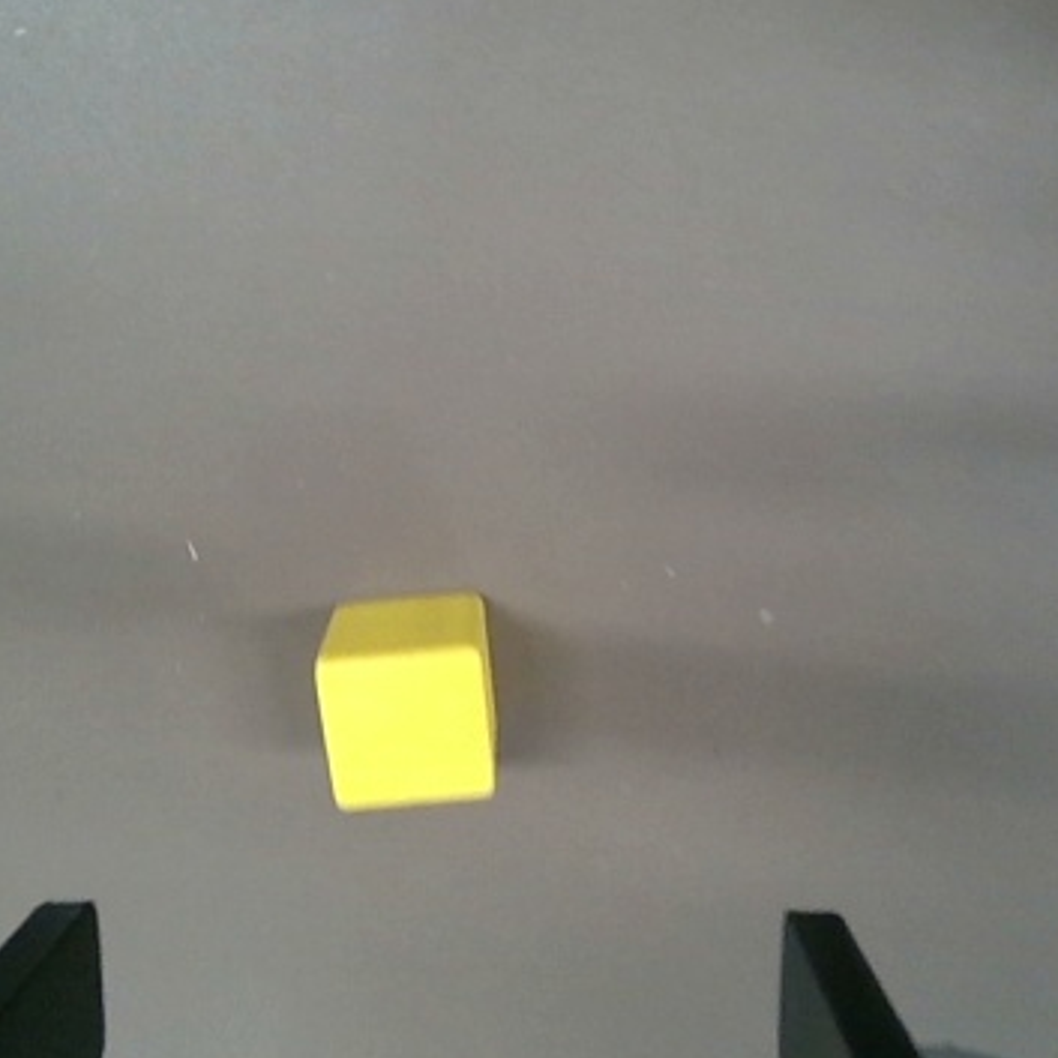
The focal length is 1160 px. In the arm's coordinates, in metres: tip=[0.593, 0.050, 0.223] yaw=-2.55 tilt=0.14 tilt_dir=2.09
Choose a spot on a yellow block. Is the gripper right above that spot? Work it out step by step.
Yellow block: at (406, 684)
Going straight down, the gripper lands at: (495, 523)
Error right in the picture ≈ -0.026 m
Error up in the picture ≈ -0.037 m
Picture right, in the arm's axes = (cos(yaw), sin(yaw)) = (cos(-2.55), sin(-2.55)) = (-0.830, -0.558)
Picture up, in the arm's axes = (-sin(yaw), cos(yaw)) = (0.558, -0.830)
Move = error right * picture right + error up * picture up = -0.026 * (-0.830, -0.558) + (-0.037) * (0.558, -0.830) = (0.001, 0.045) m
Target = tip + move = (0.593, 0.050) + (0.001, 0.045) = (0.594, 0.095) m
Distance to move = sqrt(0.001^2 + 0.045^2) = 0.045 m
Lined up (within 0.02 m)? 0.045 >= 0.02, so no
